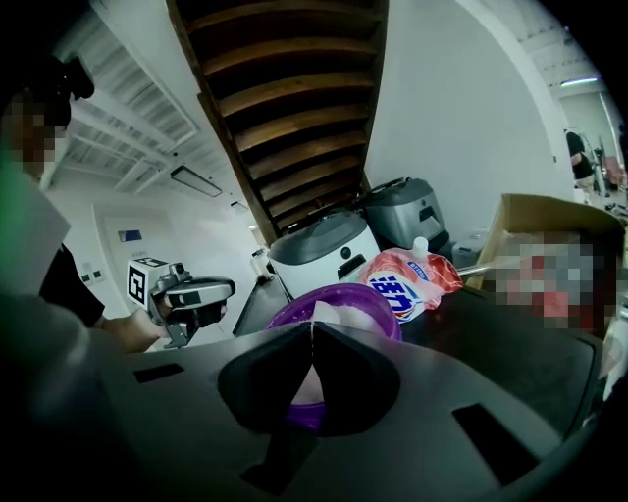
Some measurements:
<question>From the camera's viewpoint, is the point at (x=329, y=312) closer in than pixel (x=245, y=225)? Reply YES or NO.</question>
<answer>YES.</answer>
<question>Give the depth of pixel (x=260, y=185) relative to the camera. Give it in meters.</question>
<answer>1.331 m.</answer>
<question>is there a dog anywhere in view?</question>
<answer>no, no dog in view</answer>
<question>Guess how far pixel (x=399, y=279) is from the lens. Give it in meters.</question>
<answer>0.245 m.</answer>
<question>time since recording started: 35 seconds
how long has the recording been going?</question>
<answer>it's been going for 35 seconds.</answer>
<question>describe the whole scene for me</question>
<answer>it's a wide fisheye view of a white-walled room with the underside of a wooden staircase overhead. a dark gripper points at a purple container, with a bag, an open cardboard box and a couple of lidded appliances around it. someone is partly visible on the left near another handheld device, and there's another person far off on the right.</answer>
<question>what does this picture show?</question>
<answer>a gripper's view of a purple container on a dark surface, with a red and white bag, two bulky appliances and a cardboard box nearby.</answer>
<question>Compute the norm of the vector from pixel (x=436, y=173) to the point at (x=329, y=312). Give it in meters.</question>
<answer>1.358 m.</answer>
